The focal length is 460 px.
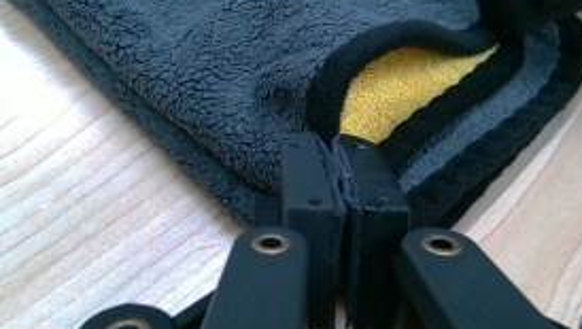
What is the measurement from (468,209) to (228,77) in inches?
3.02

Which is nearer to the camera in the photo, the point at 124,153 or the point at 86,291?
the point at 86,291

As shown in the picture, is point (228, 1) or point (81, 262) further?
point (228, 1)

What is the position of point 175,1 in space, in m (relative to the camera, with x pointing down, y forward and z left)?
(-0.054, 0.152, 0.039)

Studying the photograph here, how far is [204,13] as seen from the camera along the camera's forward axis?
14.8cm

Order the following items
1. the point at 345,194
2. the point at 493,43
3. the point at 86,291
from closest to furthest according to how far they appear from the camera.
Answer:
the point at 345,194
the point at 86,291
the point at 493,43

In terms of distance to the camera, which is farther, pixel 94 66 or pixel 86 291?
pixel 94 66

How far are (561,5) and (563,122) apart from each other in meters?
0.04

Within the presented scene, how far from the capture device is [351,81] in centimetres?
11.5

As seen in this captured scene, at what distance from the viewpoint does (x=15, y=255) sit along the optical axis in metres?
0.11

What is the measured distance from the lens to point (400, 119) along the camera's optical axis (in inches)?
5.03

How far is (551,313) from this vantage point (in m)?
0.12

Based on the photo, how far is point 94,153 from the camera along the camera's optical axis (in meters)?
0.13

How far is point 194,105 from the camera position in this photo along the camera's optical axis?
121 mm

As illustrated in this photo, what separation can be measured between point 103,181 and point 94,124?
2.2cm

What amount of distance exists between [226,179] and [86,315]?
4.6cm

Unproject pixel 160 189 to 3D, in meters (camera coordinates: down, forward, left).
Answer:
(0.007, 0.129, 0.037)

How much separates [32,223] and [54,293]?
0.069 ft

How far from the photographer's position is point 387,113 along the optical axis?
0.413 feet

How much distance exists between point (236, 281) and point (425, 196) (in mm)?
63

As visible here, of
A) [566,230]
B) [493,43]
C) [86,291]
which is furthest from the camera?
[493,43]

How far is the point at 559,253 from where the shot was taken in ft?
0.43

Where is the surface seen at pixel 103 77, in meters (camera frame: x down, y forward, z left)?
(-0.028, 0.144, 0.060)
